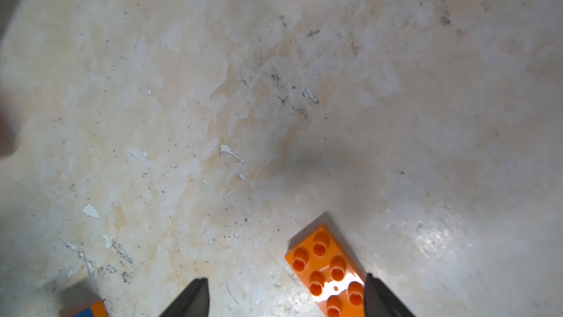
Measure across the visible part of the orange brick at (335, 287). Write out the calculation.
Physical span ≈ 3.2 cm
Edges: (315, 302), (359, 271)
Span in the image = √((359 - 315)² + (302 - 271)²) = 54 px
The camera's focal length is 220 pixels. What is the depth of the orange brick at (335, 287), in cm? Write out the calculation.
Distance from the camera = focal length × physical span / span in the image = 220 × 3.2 / 54 = 13.0 cm
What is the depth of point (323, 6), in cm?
13.2
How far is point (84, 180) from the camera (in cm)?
19.6
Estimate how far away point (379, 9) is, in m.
0.124
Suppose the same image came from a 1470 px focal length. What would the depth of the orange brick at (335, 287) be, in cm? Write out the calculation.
Distance from the camera = focal length × physical span / span in the image = 1470 × 3.2 / 54 = 87.1 cm
